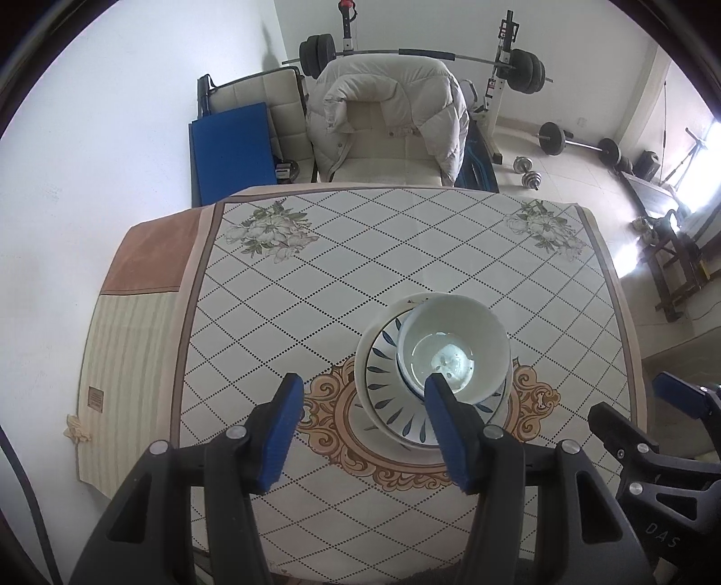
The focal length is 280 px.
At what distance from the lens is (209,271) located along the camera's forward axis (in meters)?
0.448

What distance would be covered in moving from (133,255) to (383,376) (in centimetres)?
62.5

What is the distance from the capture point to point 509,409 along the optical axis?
1.058ft

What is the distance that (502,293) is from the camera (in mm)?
390

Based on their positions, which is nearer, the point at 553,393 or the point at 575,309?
the point at 553,393

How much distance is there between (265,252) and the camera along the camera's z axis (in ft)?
1.481

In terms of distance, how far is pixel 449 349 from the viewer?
0.290 metres

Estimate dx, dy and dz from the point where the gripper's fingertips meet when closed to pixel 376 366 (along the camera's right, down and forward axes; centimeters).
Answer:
(1.8, 3.7, 19.8)

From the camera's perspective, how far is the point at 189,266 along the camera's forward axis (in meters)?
0.457

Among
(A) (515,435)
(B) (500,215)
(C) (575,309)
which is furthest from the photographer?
(B) (500,215)

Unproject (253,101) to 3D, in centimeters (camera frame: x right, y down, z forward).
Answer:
(-39.6, -75.4, 74.9)

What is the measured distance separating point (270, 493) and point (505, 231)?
1.845 feet

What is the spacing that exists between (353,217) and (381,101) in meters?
0.588

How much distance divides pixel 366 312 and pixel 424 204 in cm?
23.2

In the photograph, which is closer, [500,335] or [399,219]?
[500,335]

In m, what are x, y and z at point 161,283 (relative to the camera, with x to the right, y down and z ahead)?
(-0.405, -0.047, 0.449)

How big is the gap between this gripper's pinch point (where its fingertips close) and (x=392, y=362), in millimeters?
215

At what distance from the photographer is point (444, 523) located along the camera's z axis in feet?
0.879

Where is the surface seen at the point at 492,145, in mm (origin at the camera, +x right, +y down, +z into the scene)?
(894, -1103, 1506)

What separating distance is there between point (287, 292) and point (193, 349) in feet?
0.612

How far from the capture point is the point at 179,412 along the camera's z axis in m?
0.349

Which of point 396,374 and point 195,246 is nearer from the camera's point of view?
point 396,374

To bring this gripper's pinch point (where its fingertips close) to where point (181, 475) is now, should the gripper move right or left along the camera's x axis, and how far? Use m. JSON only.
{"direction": "left", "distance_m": 0.057}

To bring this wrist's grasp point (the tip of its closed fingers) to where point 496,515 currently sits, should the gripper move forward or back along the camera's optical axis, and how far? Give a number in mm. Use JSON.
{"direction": "back", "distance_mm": 87}

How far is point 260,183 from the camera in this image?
83.6 centimetres

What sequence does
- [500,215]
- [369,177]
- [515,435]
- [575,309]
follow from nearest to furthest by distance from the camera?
[515,435] < [575,309] < [500,215] < [369,177]

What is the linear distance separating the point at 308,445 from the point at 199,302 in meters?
0.303
